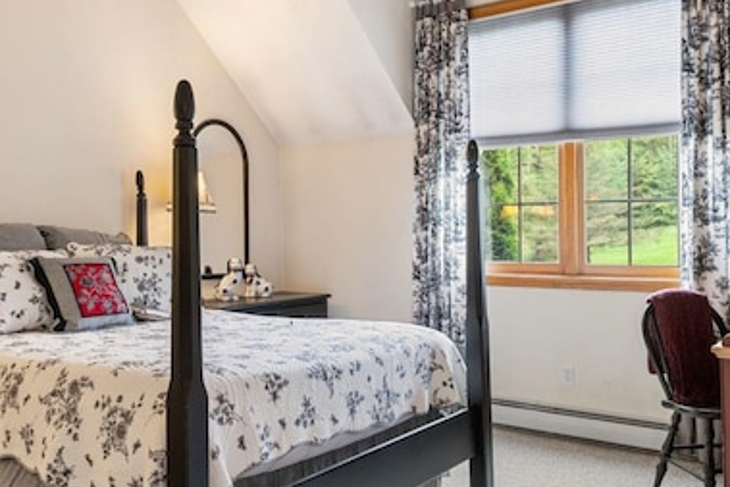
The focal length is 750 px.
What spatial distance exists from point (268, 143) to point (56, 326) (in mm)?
2578

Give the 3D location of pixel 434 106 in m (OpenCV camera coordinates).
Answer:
(0.40, -0.80, 4.51)

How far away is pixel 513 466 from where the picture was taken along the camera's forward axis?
3.75 m

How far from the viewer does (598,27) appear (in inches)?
164

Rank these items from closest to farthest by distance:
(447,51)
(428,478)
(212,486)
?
1. (212,486)
2. (428,478)
3. (447,51)

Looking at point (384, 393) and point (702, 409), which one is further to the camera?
point (702, 409)

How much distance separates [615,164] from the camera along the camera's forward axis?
13.9ft

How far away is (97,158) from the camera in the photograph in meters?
3.95

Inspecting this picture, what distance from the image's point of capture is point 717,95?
3715 mm

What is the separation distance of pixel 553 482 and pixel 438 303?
4.16 ft

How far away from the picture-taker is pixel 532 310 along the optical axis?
4357mm

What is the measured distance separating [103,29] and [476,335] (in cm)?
263

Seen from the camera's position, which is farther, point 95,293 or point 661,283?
point 661,283

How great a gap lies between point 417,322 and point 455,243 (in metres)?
0.52

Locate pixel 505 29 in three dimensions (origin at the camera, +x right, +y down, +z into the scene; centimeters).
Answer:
(79, -122, 444)

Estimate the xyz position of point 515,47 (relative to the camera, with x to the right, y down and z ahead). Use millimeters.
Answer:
(837, -1112, 4409)

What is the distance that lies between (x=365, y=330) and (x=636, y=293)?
1.87 metres

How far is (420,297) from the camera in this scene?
4.54 m

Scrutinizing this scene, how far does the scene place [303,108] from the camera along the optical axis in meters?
4.90

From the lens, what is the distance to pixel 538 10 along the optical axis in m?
4.32

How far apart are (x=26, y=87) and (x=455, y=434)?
264 centimetres

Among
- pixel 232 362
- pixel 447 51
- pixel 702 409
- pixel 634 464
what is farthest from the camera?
pixel 447 51
